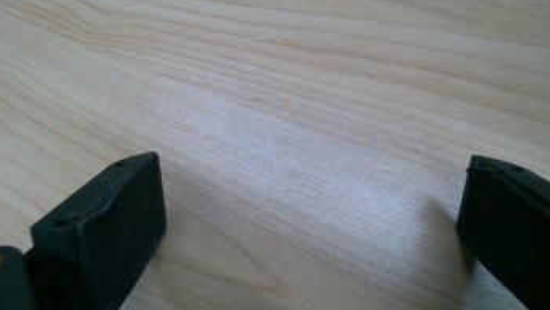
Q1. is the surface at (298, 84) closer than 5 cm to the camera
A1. no

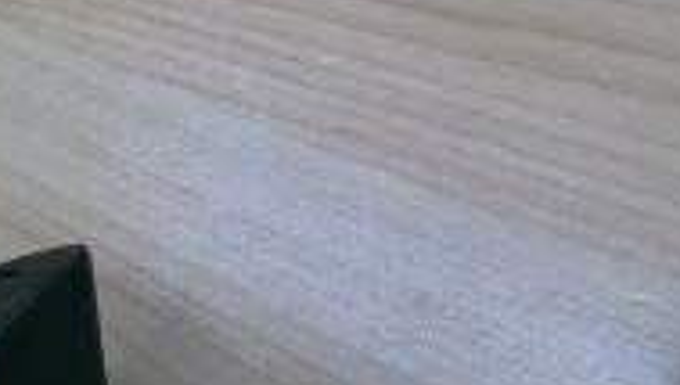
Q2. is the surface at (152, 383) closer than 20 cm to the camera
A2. yes

